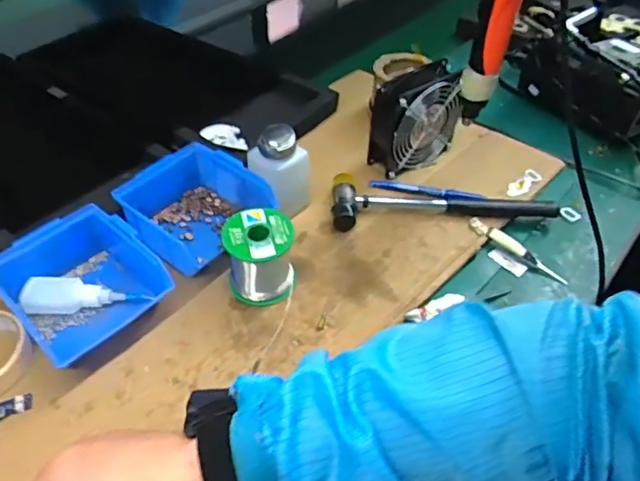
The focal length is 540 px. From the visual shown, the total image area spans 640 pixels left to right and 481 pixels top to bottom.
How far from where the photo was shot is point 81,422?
0.452 m

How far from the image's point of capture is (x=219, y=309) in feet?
1.766

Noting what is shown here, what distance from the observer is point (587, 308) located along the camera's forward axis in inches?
12.04

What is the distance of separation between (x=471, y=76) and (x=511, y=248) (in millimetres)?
188

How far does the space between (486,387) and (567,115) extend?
569mm

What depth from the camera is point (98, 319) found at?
19.96 inches

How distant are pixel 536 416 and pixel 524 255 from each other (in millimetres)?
325

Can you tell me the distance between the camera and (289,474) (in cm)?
28.7

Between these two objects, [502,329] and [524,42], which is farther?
[524,42]

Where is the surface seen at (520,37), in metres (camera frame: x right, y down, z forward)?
(0.284, -0.288, 0.762)

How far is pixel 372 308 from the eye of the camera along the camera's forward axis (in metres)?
0.535

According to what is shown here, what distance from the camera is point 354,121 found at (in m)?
0.728

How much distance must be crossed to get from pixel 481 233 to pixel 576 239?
0.357 ft

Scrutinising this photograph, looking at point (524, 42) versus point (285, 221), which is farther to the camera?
point (524, 42)

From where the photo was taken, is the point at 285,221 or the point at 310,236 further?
the point at 310,236

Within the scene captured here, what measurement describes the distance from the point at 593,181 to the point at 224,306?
0.474 m

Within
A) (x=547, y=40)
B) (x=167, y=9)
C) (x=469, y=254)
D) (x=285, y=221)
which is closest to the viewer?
(x=285, y=221)

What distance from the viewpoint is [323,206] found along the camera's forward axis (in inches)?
25.26

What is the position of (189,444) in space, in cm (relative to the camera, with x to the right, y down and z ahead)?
(-7.3, 11.3, 30.5)

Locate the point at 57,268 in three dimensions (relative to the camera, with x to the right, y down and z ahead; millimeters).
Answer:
(-270, 29, 547)

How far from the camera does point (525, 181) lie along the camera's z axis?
0.662m

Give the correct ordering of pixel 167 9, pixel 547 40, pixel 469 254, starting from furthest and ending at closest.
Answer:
pixel 167 9
pixel 547 40
pixel 469 254

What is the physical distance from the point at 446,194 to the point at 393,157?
78 millimetres
